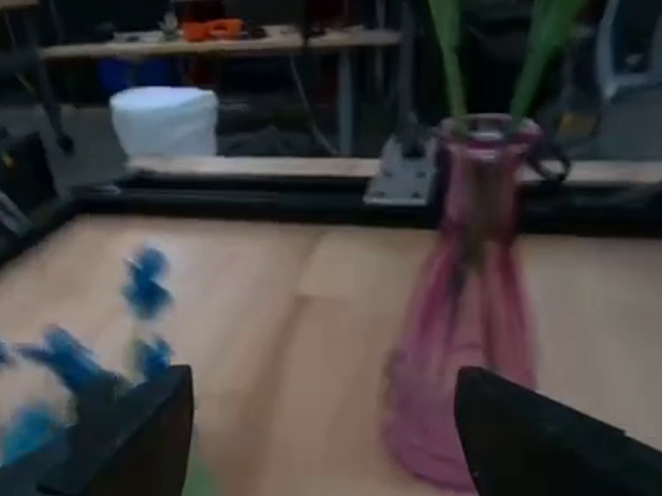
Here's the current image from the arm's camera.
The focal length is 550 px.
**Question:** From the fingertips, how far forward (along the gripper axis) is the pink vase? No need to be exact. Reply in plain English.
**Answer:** 95 mm or so.

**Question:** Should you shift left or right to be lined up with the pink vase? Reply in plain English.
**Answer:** I'm going with right.

